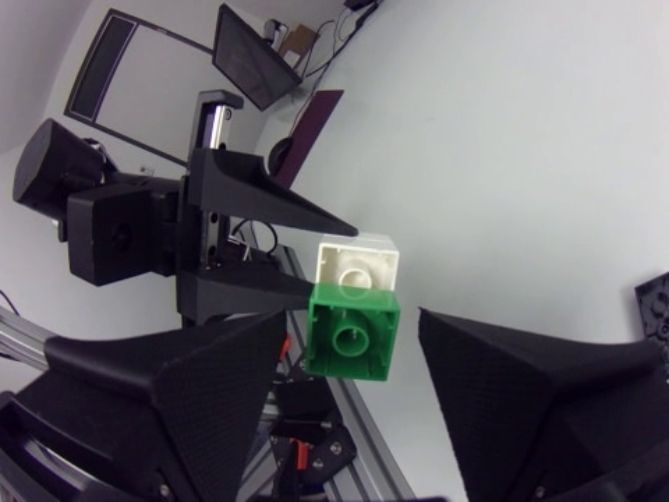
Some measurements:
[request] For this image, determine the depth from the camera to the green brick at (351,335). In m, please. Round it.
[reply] 0.12m
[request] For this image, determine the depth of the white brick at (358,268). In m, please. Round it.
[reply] 0.12m
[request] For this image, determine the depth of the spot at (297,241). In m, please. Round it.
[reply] 0.62m
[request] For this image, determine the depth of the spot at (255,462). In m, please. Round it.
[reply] 0.40m
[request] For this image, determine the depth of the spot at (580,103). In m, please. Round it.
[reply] 0.20m
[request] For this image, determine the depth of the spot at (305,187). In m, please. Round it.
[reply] 0.68m
